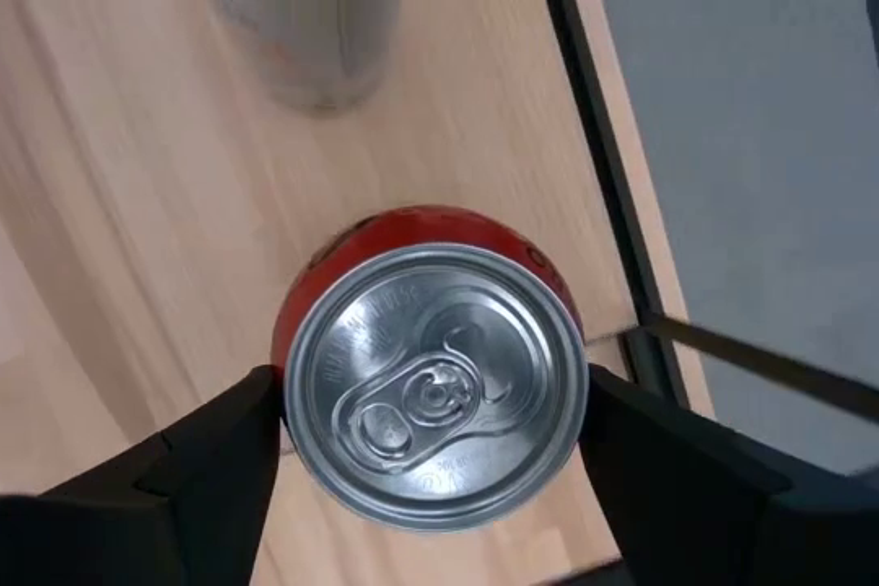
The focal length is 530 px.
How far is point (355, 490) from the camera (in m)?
0.10
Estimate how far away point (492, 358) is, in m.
0.10
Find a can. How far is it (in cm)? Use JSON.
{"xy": [430, 363], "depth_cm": 9.6}
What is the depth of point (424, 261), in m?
0.09
